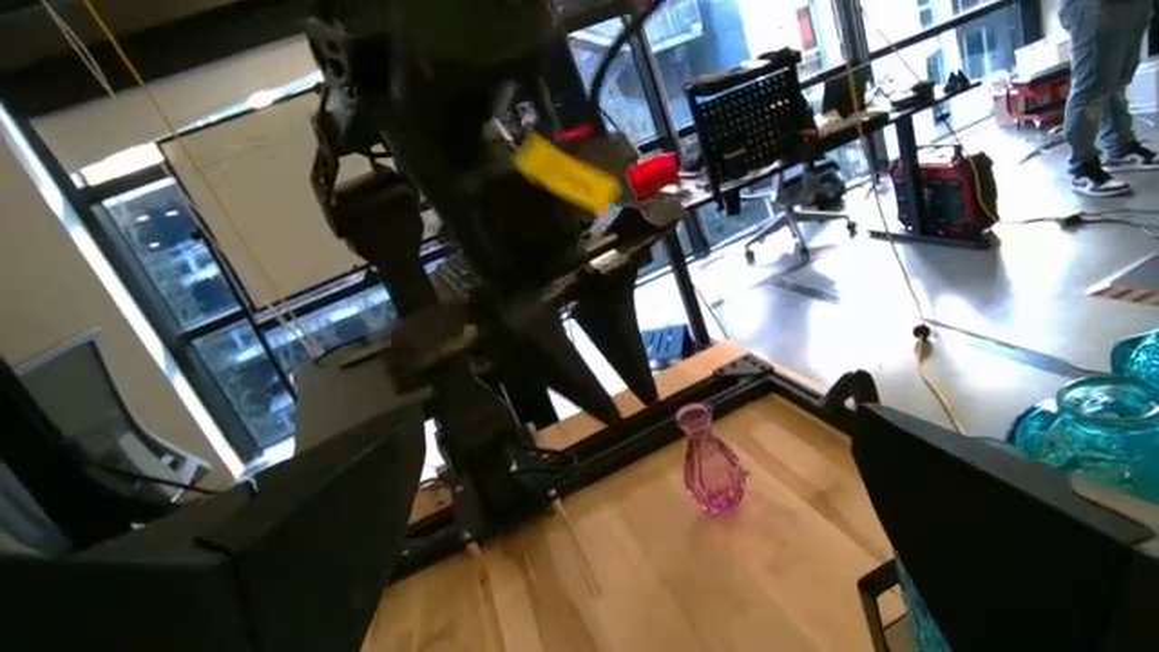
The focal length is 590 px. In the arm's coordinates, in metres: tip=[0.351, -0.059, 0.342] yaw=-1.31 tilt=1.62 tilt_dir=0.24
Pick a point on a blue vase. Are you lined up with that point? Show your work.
Blue vase: at (1089, 433)
Going straight down, the gripper lands: below the picture
Offset right in the picture ≈ 0.149 m
Offset up in the picture ≈ 0.099 m
Picture right, in the arm's axes = (cos(yaw), sin(yaw)) = (cos(-1.31), sin(-1.31)) = (0.258, -0.966)
Picture up, in the arm's axes = (-sin(yaw), cos(yaw)) = (0.966, 0.258)
Move = offset right × picture right + offset up × picture up = 0.149 × (0.258, -0.966) + 0.099 × (0.966, 0.258) = (0.134, -0.118) m
Target = tip + move = (0.351, -0.059) + (0.134, -0.118) = (0.485, -0.177) m
Distance to move = √(0.134² + (-0.118)²) = 0.179 m
Lined up (within 0.02 m)? 0.179 ≥ 0.02, so no
